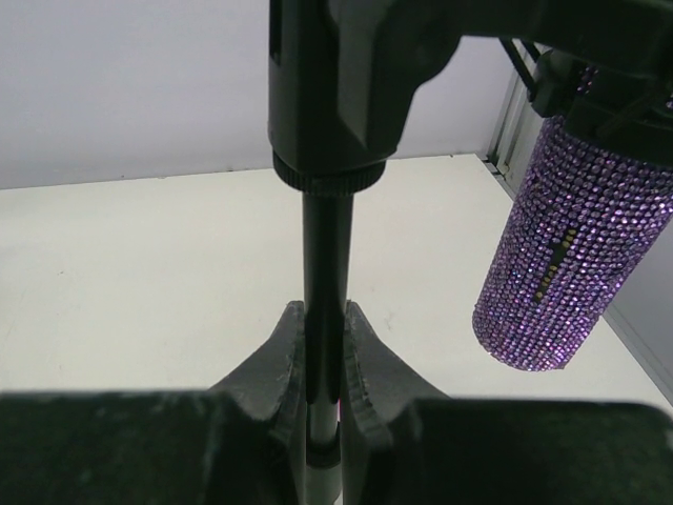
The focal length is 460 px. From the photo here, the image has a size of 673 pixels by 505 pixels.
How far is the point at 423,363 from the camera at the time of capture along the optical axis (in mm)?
362

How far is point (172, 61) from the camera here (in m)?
0.484

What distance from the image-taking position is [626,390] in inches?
13.70

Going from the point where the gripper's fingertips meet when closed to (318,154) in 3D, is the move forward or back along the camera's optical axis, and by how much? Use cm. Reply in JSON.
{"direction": "back", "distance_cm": 7.0}

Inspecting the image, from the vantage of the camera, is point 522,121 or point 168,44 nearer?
point 168,44

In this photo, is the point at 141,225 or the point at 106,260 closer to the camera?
the point at 106,260

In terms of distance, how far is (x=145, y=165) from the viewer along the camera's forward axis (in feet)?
1.819

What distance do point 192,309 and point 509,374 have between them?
0.267 m

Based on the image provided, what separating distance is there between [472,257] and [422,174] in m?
0.152

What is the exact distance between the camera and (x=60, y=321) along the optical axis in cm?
37.8

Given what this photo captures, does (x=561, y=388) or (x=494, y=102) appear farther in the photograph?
(x=494, y=102)

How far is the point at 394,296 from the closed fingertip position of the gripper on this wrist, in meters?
0.271

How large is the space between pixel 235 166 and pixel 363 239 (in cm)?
21.5

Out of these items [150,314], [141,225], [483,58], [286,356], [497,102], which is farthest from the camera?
[497,102]

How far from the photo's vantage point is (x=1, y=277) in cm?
41.1

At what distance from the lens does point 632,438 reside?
0.106ft

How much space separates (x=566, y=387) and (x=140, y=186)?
18.69 inches

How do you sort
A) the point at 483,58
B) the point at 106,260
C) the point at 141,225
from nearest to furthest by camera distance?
the point at 106,260, the point at 141,225, the point at 483,58

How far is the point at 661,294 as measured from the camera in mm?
385

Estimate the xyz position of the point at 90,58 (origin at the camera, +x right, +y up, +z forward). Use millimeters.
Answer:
(-255, 201, 465)

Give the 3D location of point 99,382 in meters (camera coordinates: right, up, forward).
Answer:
(-0.180, -0.098, 0.339)

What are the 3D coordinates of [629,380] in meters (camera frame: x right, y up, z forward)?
(0.230, -0.100, 0.355)

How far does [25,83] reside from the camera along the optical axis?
46.8 cm

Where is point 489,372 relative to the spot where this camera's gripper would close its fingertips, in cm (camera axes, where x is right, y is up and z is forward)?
(12.3, -7.6, 20.8)

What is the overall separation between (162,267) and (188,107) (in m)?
0.204

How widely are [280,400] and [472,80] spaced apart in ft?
1.898

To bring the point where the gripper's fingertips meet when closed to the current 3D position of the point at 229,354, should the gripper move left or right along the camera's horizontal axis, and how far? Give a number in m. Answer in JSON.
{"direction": "left", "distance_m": 0.083}
